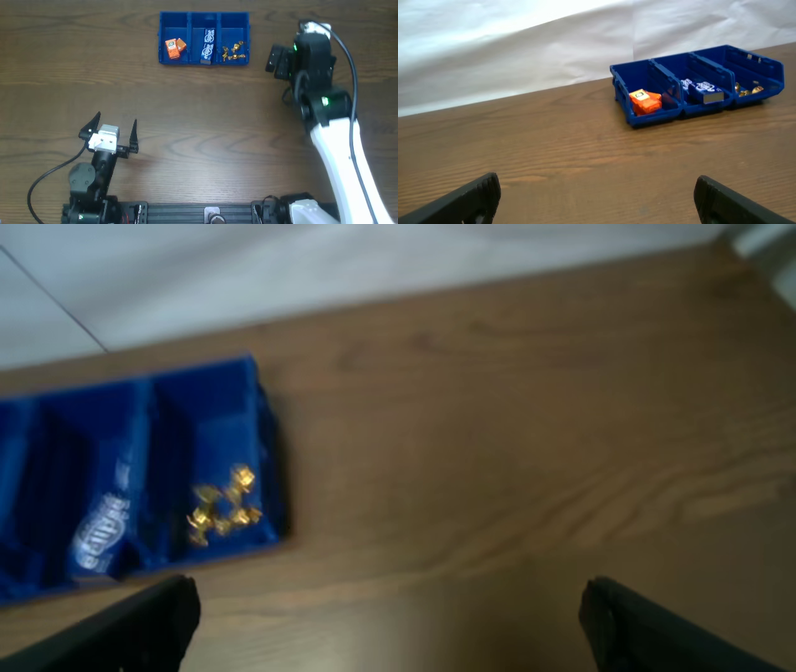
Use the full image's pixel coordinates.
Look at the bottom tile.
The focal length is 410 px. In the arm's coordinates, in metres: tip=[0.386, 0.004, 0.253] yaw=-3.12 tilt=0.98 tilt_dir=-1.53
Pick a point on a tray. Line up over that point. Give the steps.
Tray: pixel (200, 424)
Spot straight below the gripper: (405, 638)
Error right in the picture ≈ -0.217 m
Error up in the picture ≈ 0.200 m
Picture right, in the arm's axes = (cos(yaw), sin(yaw)) = (cos(-3.12), sin(-3.12)) = (-1.000, -0.022)
Picture up, in the arm's axes = (-sin(yaw), cos(yaw)) = (0.022, -1.000)
Move = error right × picture right + error up × picture up = -0.217 × (-1.000, -0.022) + 0.200 × (0.022, -1.000) = (0.221, -0.195) m
New position = tip + move = (0.386, 0.004) + (0.221, -0.195) = (0.607, -0.191) m
Distance to move = √(0.221² + (-0.195)²) = 0.295 m
Already lined up (within 0.02 m)? 0.295 ≥ 0.02, so no
